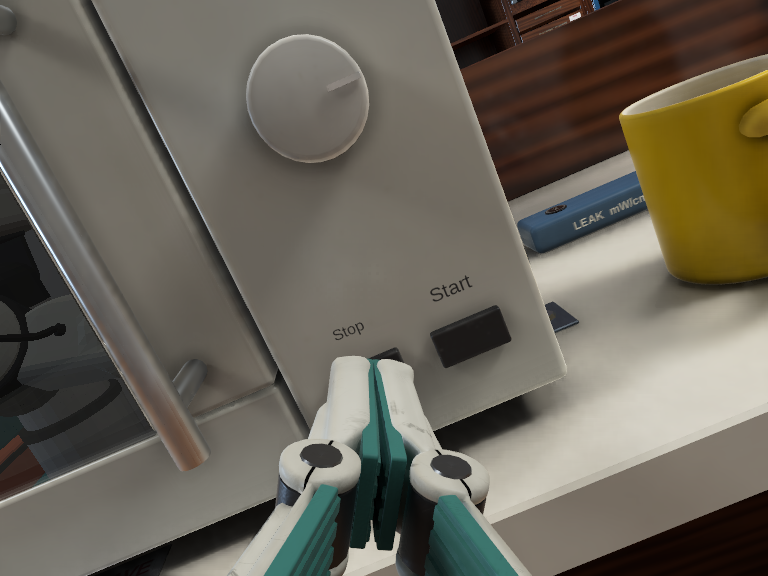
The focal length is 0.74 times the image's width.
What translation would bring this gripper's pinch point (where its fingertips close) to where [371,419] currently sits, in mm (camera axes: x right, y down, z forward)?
(1, -5, -28)

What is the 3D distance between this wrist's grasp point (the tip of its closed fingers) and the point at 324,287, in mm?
71

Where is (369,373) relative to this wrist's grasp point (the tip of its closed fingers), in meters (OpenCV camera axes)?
(0.000, -0.012, 0.000)

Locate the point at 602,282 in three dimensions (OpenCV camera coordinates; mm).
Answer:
(136, -3, 358)

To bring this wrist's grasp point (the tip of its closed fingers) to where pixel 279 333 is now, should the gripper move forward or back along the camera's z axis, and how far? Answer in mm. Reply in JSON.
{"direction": "forward", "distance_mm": 61}

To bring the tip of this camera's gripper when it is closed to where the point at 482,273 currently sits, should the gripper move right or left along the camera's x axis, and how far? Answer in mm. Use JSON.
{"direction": "right", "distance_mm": 43}

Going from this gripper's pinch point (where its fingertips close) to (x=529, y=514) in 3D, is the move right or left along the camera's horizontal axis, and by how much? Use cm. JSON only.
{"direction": "right", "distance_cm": 5.6}

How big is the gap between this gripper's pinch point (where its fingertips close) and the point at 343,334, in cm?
6.7

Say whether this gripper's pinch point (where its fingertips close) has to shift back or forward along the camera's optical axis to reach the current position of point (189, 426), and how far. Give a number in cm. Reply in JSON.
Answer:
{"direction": "forward", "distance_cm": 2.5}

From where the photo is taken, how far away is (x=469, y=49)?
5.577 m

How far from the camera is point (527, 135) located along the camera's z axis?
0.666 meters

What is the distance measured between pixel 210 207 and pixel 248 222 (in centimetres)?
1.5

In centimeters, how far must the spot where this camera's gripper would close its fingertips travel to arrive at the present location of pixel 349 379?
1.5

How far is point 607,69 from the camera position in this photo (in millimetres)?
654

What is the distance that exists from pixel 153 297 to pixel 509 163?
52.9 cm

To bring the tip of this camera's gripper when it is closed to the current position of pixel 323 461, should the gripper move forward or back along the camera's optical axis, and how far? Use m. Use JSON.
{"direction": "back", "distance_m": 0.052}

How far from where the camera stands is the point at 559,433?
0.235 meters

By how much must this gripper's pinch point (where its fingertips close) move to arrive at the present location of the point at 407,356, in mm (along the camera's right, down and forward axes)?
(14, -9, 67)

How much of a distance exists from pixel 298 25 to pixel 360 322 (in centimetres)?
11.2

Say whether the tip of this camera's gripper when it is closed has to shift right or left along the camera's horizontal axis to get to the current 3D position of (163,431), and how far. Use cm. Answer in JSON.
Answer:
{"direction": "left", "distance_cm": 6.8}
